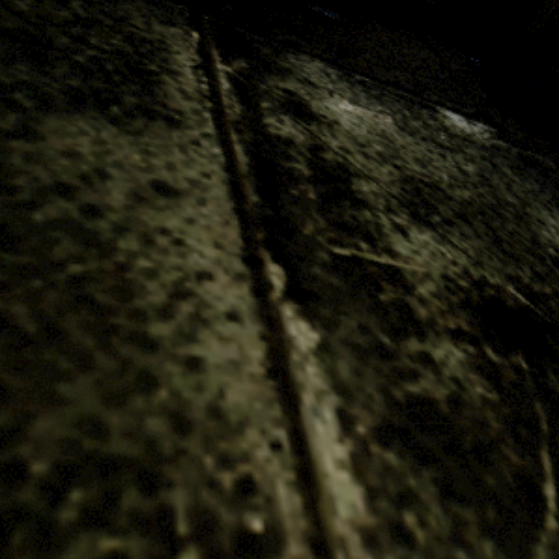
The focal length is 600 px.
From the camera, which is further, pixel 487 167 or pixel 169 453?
pixel 487 167

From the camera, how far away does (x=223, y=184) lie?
2.01 metres

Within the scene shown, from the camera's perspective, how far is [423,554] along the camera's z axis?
134 centimetres

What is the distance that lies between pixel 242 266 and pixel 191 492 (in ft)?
2.31

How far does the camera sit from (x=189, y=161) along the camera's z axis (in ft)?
6.61

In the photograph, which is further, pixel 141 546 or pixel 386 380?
pixel 386 380

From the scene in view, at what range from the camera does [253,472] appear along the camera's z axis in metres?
1.30

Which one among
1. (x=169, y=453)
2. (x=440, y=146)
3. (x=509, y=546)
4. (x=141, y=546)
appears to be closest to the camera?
(x=141, y=546)

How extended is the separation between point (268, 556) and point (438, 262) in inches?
54.6

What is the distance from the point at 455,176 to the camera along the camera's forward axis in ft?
9.80

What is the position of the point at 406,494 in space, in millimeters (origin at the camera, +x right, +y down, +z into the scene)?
(305, 496, 1432)

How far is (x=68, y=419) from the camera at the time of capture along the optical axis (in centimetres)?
122

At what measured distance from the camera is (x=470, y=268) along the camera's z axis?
92.7 inches

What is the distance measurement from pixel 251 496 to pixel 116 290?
577 mm

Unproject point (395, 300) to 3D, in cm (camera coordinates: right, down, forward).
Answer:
(39, 6, 197)

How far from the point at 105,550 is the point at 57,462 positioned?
0.59ft

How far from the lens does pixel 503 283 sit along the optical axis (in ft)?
7.85

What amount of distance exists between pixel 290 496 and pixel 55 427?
0.49 meters

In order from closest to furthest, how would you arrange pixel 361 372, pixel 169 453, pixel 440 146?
pixel 169 453, pixel 361 372, pixel 440 146

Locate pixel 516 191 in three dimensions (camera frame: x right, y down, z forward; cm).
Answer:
(135, -51, 324)

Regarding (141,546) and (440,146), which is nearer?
(141,546)

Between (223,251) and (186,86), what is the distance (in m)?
0.95

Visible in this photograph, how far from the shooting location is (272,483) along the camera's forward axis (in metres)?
1.30
